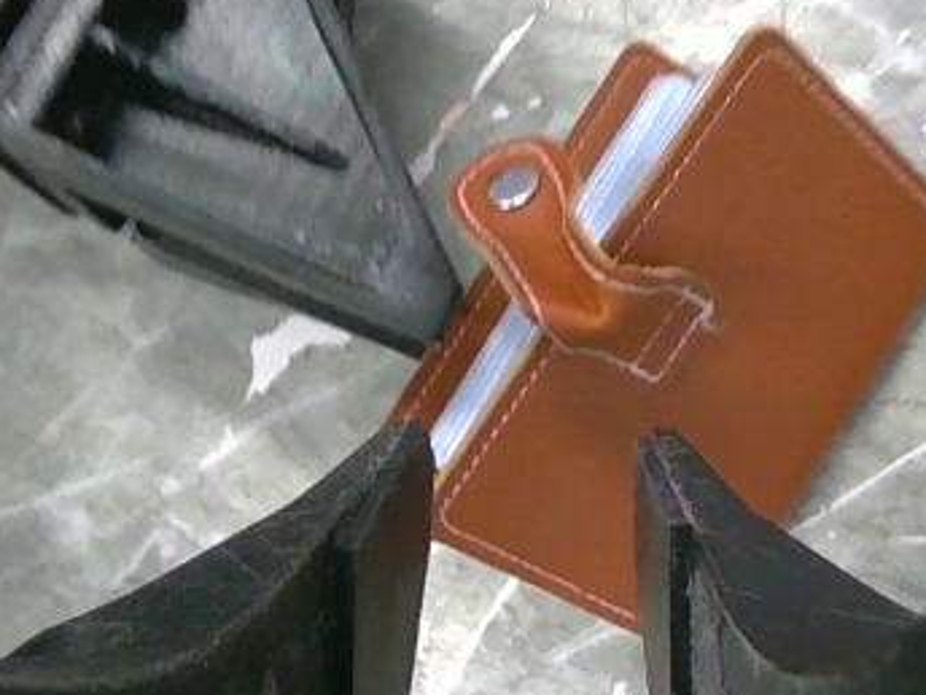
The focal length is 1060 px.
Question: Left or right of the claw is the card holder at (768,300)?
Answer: right

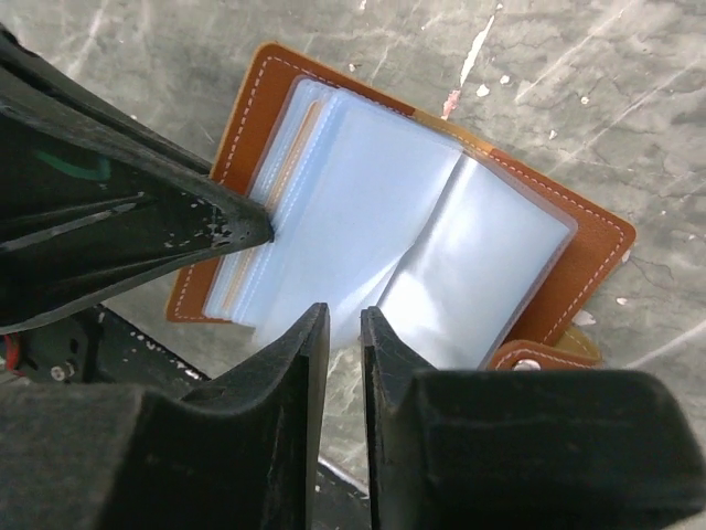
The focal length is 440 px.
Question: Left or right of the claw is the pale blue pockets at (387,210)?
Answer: right

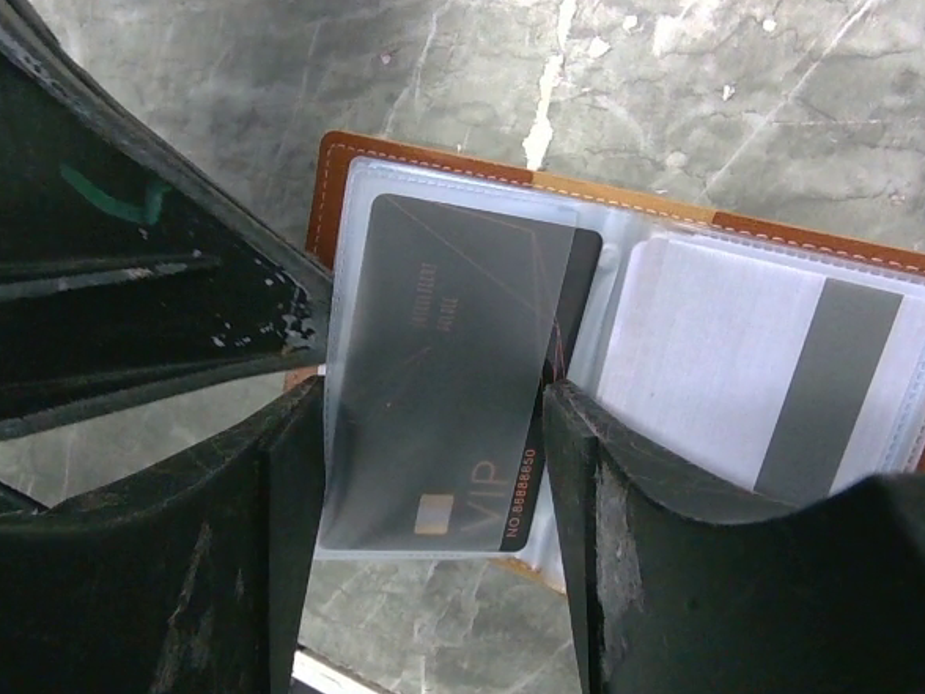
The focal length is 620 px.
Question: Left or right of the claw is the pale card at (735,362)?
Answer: right

